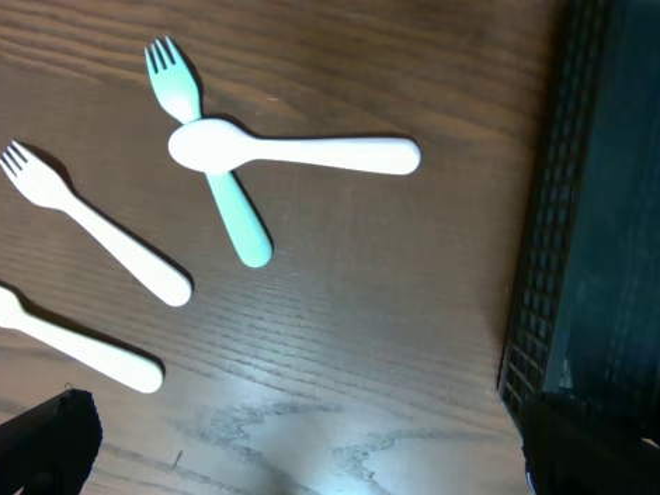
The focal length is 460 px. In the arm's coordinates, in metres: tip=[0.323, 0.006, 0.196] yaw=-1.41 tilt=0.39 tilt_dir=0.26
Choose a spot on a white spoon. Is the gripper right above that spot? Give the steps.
White spoon: pixel (211, 146)
Going straight down, the gripper lands at: (316, 284)
Error right in the picture ≈ -0.067 m
Error up in the picture ≈ 0.088 m
Picture right, in the arm's axes = (cos(yaw), sin(yaw)) = (cos(-1.41), sin(-1.41)) = (0.160, -0.987)
Picture up, in the arm's axes = (-sin(yaw), cos(yaw)) = (0.987, 0.160)
Move = error right × picture right + error up × picture up = -0.067 × (0.160, -0.987) + 0.088 × (0.987, 0.160) = (0.076, 0.080) m
Goal = tip + move = (0.323, 0.006) + (0.076, 0.080) = (0.399, 0.086) m
Length of the move = √(0.076² + 0.080²) = 0.110 m
Lined up (within 0.02 m)? 0.110 ≥ 0.02, so no
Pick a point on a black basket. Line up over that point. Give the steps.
Black basket: pixel (629, 322)
Going straight down, the gripper lands at: (316, 284)
Error right in the picture ≈ 0.198 m
Error up in the picture ≈ -0.021 m
Picture right, in the arm's axes = (cos(yaw), sin(yaw)) = (cos(-1.41), sin(-1.41)) = (0.160, -0.987)
Picture up, in the arm's axes = (-sin(yaw), cos(yaw)) = (0.987, 0.160)
Move = error right × picture right + error up × picture up = 0.198 × (0.160, -0.987) + (-0.021) × (0.987, 0.160) = (0.011, -0.199) m
Goal = tip + move = (0.323, 0.006) + (0.011, -0.199) = (0.334, -0.193) m
Length of the move = √(0.011² + (-0.199)²) = 0.199 m
Lined up already (within 0.02 m)? 0.199 ≥ 0.02, so no
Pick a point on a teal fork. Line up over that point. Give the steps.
Teal fork: pixel (174, 83)
Going straight down, the gripper lands at: (316, 284)
Error right in the picture ≈ -0.090 m
Error up in the picture ≈ 0.127 m
Picture right, in the arm's axes = (cos(yaw), sin(yaw)) = (cos(-1.41), sin(-1.41)) = (0.160, -0.987)
Picture up, in the arm's axes = (-sin(yaw), cos(yaw)) = (0.987, 0.160)
Move = error right × picture right + error up × picture up = -0.090 × (0.160, -0.987) + 0.127 × (0.987, 0.160) = (0.111, 0.109) m
Goal = tip + move = (0.323, 0.006) + (0.111, 0.109) = (0.434, 0.115) m
Length of the move = √(0.111² + 0.109²) = 0.156 m
Lined up already (within 0.02 m)? 0.156 ≥ 0.02, so no
